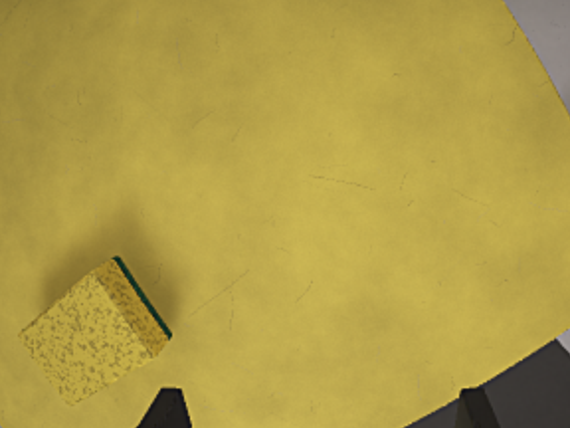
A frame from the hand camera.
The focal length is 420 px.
(1) Of the two, the surface at (551,355) and the surface at (384,30), which one is farther back?
A. the surface at (551,355)
B. the surface at (384,30)
Solution: A. the surface at (551,355)
(2) need distance the sponge seen at (95,333) to the surface at (424,10)
A. 14 centimeters
B. 26 centimeters
Solution: B. 26 centimeters
(3) In this picture, how far from the camera is the sponge seen at (95,333)?
A. 50 centimeters
B. 24 centimeters
Solution: B. 24 centimeters
(4) Please determine how far apart the surface at (384,30) and the surface at (321,153) are.
A. 2 centimeters
B. 8 centimeters
C. 1 centimeter
D. 4 centimeters
Solution: B. 8 centimeters
(5) If you measured straight from the surface at (214,389) to the surface at (335,347) with a ruler, what would you get?
A. 5 centimeters
B. 9 centimeters
Solution: B. 9 centimeters
(6) What's the straight distance from the surface at (325,333) over to the surface at (551,355)?
A. 119 centimeters
B. 236 centimeters
C. 60 centimeters
Solution: C. 60 centimeters
(7) the surface at (424,10) vs the surface at (335,347), which is further away
A. the surface at (424,10)
B. the surface at (335,347)
Solution: B. the surface at (335,347)
(8) From the camera, how far is the surface at (214,389)?
A. 8 centimeters
B. 4 centimeters
C. 14 centimeters
D. 27 centimeters
Solution: D. 27 centimeters
